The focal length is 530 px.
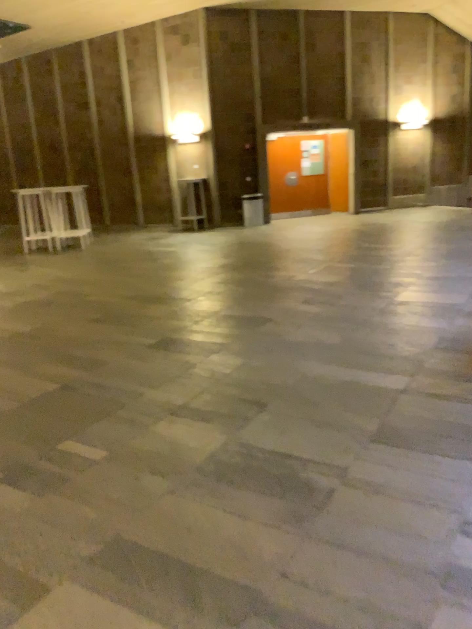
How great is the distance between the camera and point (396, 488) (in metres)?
2.03

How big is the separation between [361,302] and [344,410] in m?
2.28

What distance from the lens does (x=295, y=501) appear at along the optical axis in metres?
2.00

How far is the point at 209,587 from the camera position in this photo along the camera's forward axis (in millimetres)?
1614

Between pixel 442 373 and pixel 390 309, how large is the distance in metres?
1.47

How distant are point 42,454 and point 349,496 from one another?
144cm

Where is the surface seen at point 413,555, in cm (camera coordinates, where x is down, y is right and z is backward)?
(78, 56, -167)

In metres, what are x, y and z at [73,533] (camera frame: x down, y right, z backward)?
(0.82, -0.58, -1.91)

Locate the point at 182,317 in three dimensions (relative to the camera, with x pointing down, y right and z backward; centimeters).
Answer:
(8, -47, -469)

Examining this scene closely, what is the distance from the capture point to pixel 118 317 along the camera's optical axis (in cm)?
474

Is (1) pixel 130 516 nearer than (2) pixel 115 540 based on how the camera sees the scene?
No

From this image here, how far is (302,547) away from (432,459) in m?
0.80

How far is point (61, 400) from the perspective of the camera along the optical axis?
3.13m

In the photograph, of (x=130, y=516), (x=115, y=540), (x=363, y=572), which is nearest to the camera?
(x=363, y=572)

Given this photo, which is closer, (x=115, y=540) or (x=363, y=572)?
(x=363, y=572)

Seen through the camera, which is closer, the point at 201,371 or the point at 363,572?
the point at 363,572

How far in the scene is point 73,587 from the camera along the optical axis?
1.64 m

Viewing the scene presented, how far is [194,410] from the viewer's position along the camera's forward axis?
2863mm

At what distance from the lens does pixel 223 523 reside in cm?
190

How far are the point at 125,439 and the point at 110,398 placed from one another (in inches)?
22.4

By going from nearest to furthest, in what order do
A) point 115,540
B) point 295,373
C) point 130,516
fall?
point 115,540
point 130,516
point 295,373

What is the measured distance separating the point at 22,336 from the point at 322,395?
2680 mm

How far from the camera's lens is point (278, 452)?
238cm
